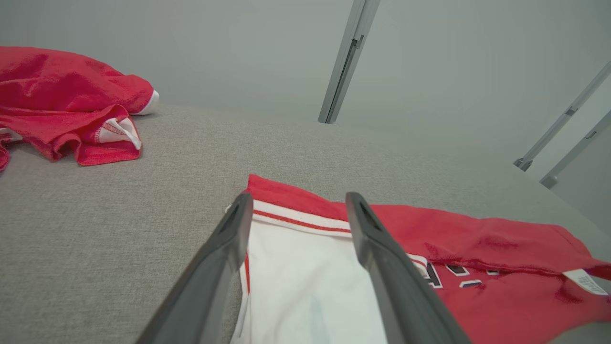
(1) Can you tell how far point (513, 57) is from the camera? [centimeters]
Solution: roughly 74.3 cm
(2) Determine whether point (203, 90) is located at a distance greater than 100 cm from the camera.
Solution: no
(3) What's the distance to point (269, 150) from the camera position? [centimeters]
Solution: roughly 32.4 cm
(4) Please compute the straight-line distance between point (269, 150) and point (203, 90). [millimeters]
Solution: roughly 439 mm
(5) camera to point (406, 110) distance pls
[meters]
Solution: roughly 0.816 m
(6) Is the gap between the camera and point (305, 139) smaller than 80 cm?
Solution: yes
